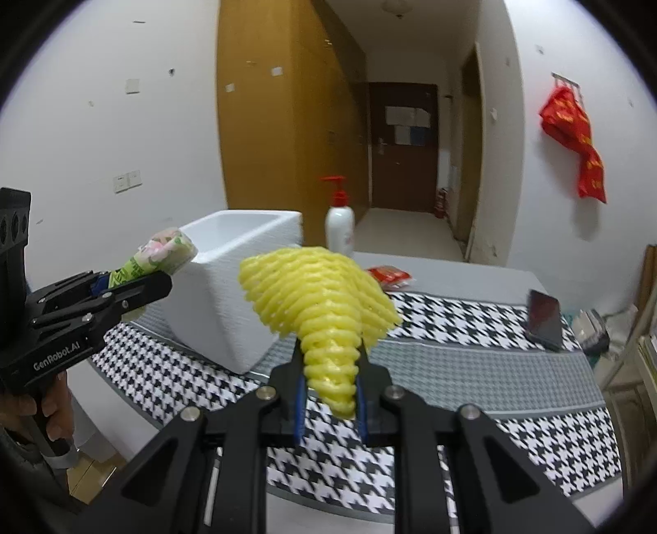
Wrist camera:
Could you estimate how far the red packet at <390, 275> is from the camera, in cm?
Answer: 45.1
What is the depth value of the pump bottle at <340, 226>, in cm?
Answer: 41.3
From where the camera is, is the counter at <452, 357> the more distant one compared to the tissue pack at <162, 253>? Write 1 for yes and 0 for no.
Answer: 1
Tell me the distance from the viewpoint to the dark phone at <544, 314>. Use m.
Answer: 0.326
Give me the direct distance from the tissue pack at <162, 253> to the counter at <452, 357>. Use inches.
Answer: 13.4
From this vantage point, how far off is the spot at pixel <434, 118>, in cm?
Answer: 286.6
